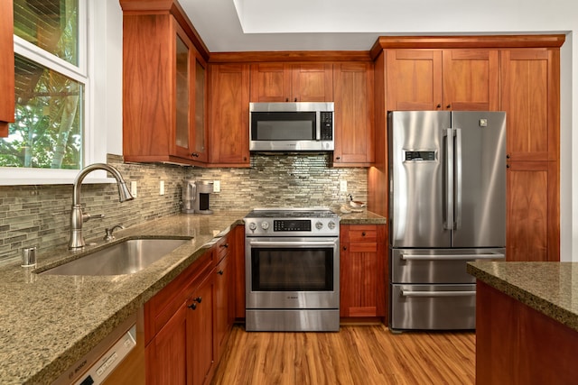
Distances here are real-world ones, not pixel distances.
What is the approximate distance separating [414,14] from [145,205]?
2597 millimetres

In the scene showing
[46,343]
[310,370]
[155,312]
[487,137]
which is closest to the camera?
[46,343]

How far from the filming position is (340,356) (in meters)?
2.28

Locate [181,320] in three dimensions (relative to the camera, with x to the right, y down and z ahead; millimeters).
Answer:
(-445, 533, 1349)

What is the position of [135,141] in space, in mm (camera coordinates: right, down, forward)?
(-1010, -340, 2139)

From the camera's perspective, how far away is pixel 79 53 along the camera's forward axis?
1.82 m

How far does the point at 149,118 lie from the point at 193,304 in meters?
1.28

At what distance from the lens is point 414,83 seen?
107 inches

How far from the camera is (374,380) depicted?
2.01 meters

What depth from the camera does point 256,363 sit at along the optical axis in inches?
86.1

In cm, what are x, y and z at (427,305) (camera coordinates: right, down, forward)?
(111, 91, 261)

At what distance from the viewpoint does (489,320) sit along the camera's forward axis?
3.66 ft

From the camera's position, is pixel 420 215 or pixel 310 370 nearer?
pixel 310 370

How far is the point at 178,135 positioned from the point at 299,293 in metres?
1.53

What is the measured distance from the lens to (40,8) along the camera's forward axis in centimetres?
154

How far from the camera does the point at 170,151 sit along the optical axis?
83.7 inches

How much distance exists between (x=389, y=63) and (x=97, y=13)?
2.14 meters

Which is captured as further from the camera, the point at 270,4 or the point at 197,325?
the point at 270,4

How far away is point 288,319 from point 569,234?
97.0 inches

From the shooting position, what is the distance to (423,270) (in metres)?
2.60

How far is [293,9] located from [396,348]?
9.09 feet

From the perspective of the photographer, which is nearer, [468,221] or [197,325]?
[197,325]

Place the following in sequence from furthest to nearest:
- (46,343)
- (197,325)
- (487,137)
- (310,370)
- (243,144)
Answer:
(243,144), (487,137), (310,370), (197,325), (46,343)
